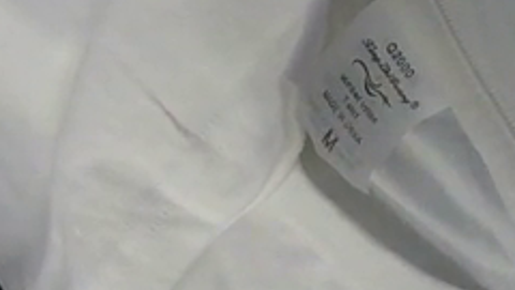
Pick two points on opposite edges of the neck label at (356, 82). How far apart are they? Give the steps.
Real span ≈ 2.5 cm
Edge pixels: (324, 50), (406, 132)
Span in pixels = √((406 - 324)² + (132 - 50)²) = 116 px
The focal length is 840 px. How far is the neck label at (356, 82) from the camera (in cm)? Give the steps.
Distance from the camera = focal length · real span / span in pixels = 840 · 2.5 / 116 = 18.1 cm
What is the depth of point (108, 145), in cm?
22.0
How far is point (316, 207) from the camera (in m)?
0.207
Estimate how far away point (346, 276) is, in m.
0.215
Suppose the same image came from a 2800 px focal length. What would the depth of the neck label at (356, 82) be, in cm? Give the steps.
Distance from the camera = focal length · real span / span in pixels = 2800 · 2.5 / 116 = 60.3 cm
